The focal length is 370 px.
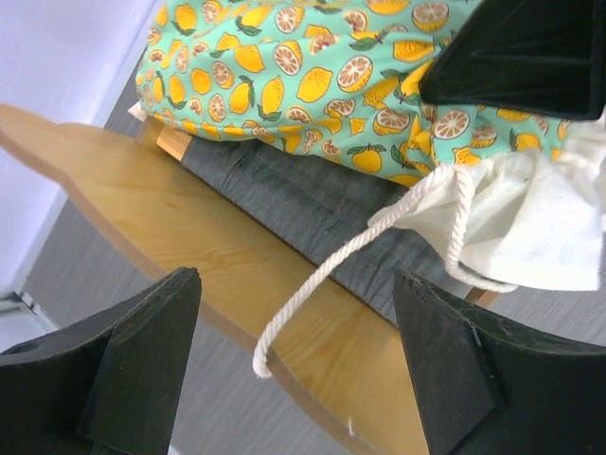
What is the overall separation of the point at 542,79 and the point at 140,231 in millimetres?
210

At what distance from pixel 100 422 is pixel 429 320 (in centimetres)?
8.4

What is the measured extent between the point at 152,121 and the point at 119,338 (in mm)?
363

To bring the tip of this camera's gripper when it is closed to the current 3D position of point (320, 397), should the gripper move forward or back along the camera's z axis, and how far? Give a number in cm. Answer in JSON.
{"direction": "forward", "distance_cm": 2.3}

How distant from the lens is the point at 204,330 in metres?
0.482

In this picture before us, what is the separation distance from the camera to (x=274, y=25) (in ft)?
0.816

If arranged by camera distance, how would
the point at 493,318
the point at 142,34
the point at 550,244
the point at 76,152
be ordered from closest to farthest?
the point at 493,318 < the point at 550,244 < the point at 76,152 < the point at 142,34

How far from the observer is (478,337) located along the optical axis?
0.078m

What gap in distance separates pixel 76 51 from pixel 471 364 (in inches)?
21.96

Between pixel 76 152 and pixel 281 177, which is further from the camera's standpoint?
pixel 281 177

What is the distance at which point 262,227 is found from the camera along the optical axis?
0.378m

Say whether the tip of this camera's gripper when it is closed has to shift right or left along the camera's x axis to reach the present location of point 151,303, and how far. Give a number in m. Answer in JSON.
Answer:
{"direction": "left", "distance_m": 0.039}

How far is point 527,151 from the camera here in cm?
18.8

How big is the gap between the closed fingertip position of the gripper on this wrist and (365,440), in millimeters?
82

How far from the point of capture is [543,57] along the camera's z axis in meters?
0.137

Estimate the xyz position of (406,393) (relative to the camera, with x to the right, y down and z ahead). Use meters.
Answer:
(0.064, 0.102, 0.230)

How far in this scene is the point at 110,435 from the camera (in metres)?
0.078

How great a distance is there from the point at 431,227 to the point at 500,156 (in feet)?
0.162

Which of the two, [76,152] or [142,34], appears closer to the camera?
[76,152]

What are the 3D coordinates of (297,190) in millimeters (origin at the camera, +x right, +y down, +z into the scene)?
(-6, -38, 363)

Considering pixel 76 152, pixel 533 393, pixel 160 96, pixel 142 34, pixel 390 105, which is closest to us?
pixel 533 393

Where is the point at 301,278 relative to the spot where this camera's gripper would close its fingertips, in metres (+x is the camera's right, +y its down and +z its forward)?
(0.001, 0.022, 0.158)

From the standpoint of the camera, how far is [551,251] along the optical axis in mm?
175

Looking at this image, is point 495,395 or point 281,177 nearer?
point 495,395

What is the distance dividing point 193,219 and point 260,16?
15.3cm

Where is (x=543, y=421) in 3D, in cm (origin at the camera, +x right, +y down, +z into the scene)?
(4.0, 3.2, 6.1)

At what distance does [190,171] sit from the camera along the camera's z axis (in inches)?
15.47
